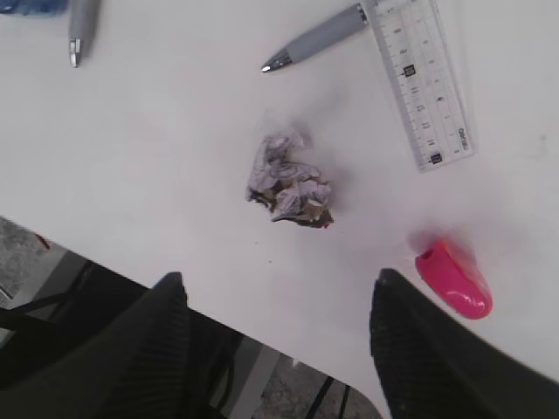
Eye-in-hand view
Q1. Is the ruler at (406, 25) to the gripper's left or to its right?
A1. Right

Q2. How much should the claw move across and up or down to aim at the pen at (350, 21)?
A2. 3.8 cm to the right, 6.3 cm up

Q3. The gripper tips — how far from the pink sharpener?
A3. 12.9 cm

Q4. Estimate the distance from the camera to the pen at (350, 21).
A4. 20.6 cm

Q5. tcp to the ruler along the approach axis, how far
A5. 12.1 cm

